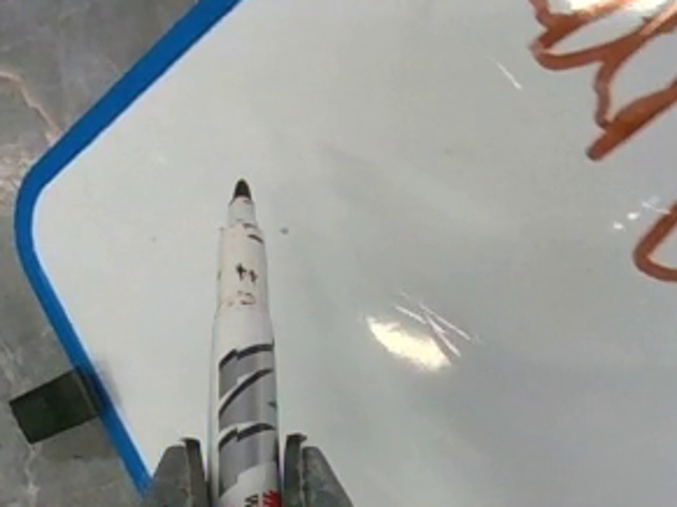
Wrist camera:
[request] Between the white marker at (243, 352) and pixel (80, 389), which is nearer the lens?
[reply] The white marker at (243, 352)
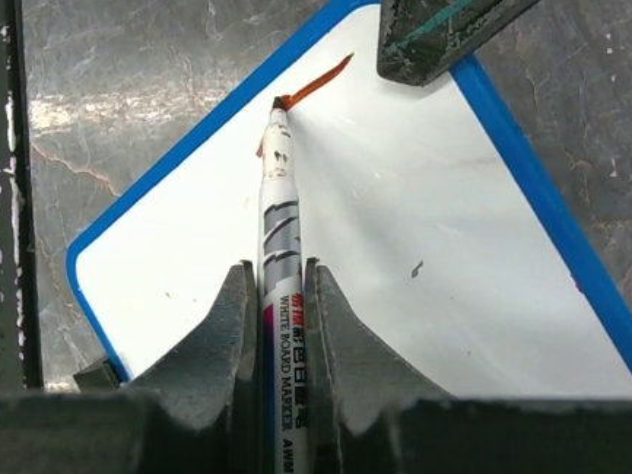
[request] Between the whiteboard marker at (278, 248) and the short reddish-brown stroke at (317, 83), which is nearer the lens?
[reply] The whiteboard marker
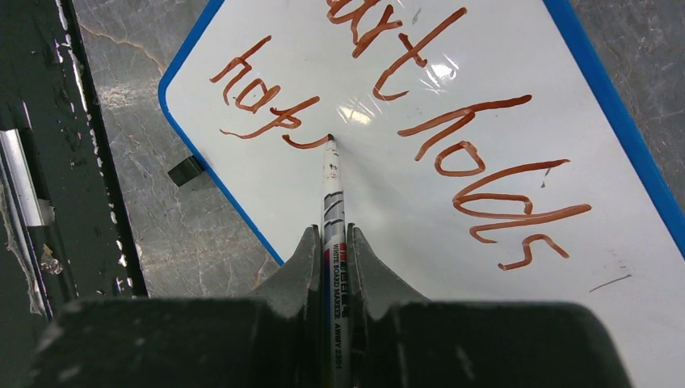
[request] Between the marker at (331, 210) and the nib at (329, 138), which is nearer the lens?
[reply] The marker
